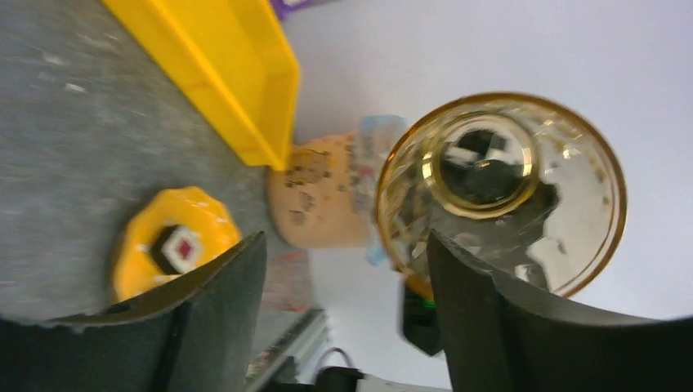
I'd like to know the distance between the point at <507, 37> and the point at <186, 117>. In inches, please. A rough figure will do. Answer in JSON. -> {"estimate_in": 26}
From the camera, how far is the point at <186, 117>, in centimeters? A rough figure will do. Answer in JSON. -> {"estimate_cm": 44}
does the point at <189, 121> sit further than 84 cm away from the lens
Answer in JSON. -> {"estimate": false}
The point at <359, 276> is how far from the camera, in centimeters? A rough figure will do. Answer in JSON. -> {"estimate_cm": 82}
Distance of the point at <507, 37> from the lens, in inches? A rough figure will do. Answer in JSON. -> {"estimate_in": 29}
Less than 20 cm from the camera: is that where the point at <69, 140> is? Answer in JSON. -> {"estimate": false}
